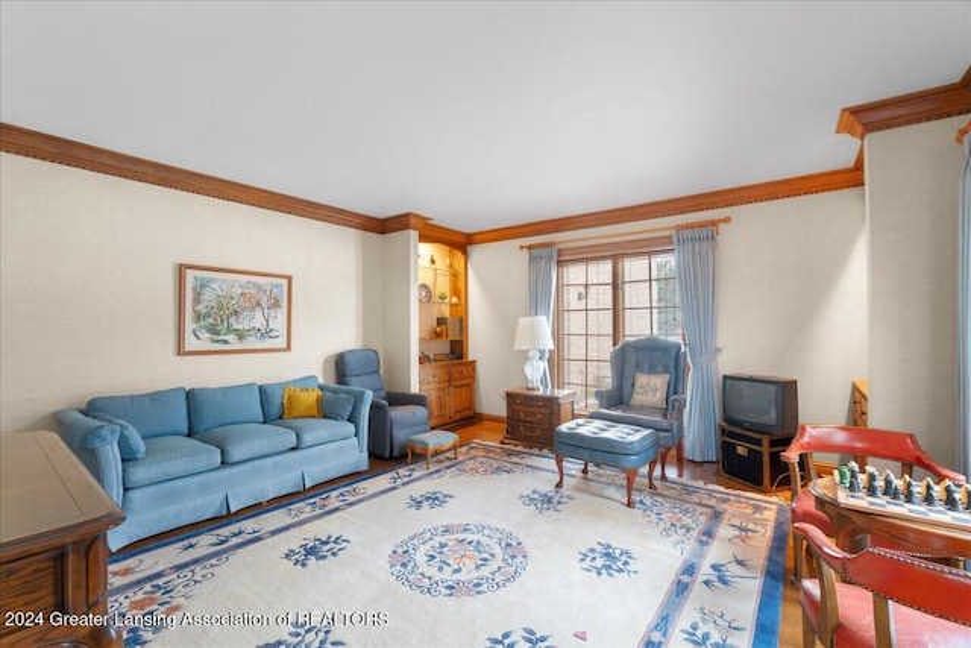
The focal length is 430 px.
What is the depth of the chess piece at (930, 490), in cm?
187.9
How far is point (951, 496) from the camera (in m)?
1.792
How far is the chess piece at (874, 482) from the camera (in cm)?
195.1
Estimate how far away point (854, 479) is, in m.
1.982
